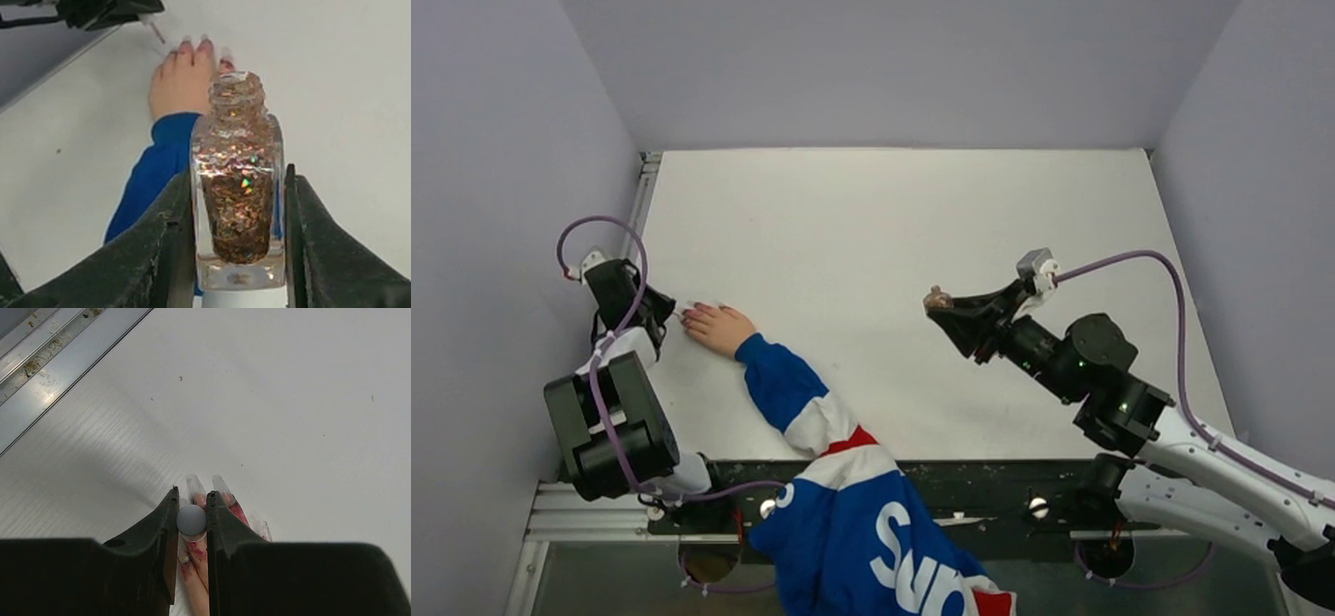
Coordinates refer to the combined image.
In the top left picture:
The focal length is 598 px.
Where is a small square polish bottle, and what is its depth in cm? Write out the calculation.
Pixel: (238, 142)
Opposite edges: (235, 71), (239, 290)
Span in pixels = sqrt((239 - 235)^2 + (290 - 71)^2) = 219 px
Real span: about 4.8 cm
Distance = focal length * real span / span in pixels = 598 * 4.8 / 219 = 13.1 cm
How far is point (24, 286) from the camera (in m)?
0.519
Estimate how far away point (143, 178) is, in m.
0.475
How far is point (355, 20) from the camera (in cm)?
63.3
